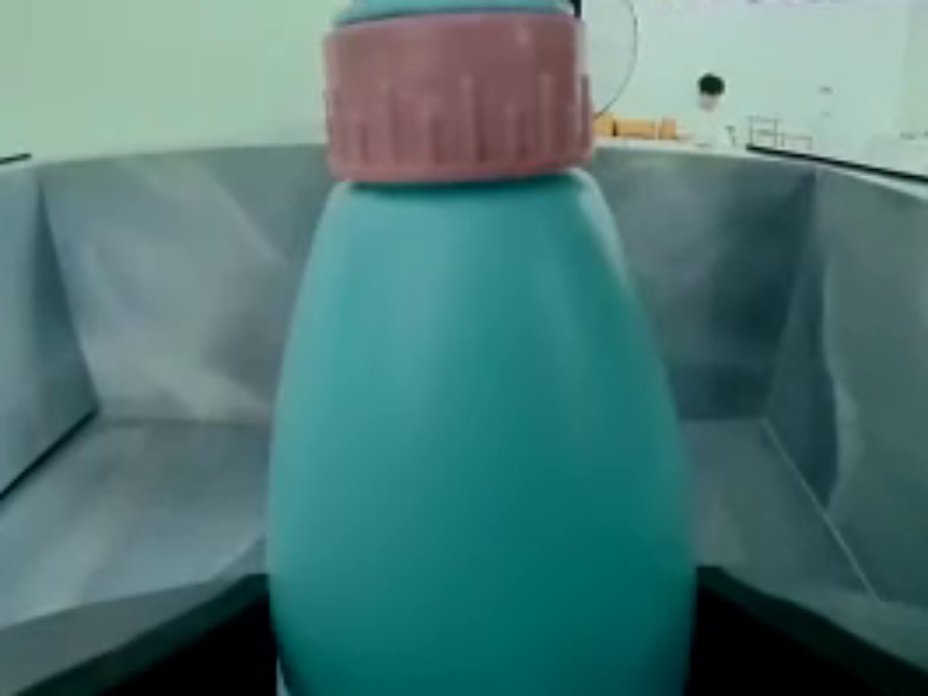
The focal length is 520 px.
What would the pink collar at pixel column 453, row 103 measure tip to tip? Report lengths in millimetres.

About 30 millimetres.

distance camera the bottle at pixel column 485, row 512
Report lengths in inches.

About 2.2 inches.

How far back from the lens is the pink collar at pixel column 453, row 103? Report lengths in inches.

About 2.1 inches.

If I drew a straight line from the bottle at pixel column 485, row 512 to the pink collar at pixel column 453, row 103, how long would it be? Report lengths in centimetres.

About 4.4 centimetres.

